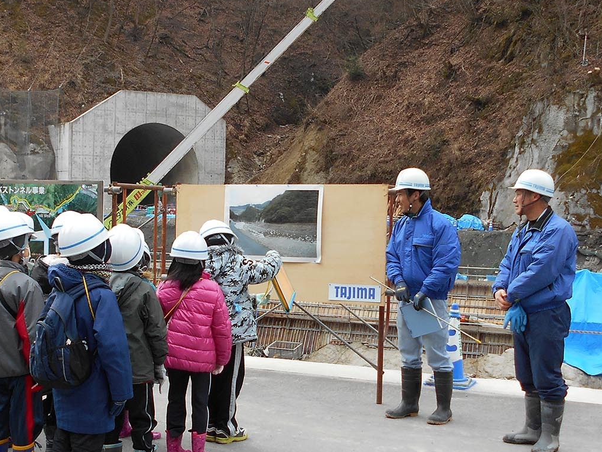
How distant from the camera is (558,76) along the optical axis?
71.0ft

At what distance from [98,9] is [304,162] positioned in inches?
582

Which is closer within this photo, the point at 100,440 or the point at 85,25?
the point at 100,440

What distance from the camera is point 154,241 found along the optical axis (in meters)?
10.2

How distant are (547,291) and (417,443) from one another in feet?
5.01

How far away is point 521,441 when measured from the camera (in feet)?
19.8

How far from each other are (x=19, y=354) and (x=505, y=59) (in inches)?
879

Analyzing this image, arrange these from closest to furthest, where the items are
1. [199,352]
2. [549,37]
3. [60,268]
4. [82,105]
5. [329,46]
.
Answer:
[60,268] < [199,352] < [549,37] < [82,105] < [329,46]

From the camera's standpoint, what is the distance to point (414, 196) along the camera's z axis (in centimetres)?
674

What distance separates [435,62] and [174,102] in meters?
10.3

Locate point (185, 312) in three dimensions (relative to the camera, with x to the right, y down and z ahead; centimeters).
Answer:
(-83, 62, 533)

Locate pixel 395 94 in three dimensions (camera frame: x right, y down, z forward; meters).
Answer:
(3.25, -4.62, 27.43)

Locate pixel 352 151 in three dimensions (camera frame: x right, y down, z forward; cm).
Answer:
(170, -252, 2622)

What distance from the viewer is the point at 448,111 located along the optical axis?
2479cm

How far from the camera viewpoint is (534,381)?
5.94m

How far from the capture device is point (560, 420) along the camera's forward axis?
19.4ft

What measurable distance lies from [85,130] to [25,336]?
83.4 feet

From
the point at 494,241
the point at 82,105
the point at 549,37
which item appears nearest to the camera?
the point at 494,241

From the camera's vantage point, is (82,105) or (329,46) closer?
(82,105)

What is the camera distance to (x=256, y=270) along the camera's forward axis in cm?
601

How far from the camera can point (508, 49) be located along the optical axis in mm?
24788

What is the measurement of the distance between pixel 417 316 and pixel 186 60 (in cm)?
3173

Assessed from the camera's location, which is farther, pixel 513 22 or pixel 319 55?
pixel 319 55
